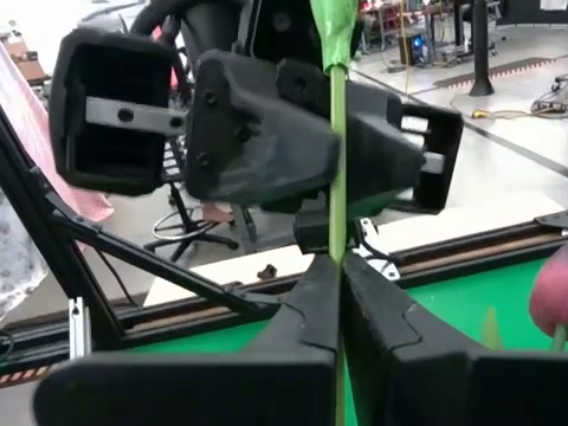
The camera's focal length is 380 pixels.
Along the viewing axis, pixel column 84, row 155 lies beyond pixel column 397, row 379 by 97 millimetres.
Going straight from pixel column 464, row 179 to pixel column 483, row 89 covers 2123 millimetres.
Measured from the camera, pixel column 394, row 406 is 61 millimetres away.
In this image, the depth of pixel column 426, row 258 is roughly 597 millimetres.
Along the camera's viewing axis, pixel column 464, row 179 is 2643 millimetres out.
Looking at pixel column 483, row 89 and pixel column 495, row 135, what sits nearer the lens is pixel column 495, row 135.
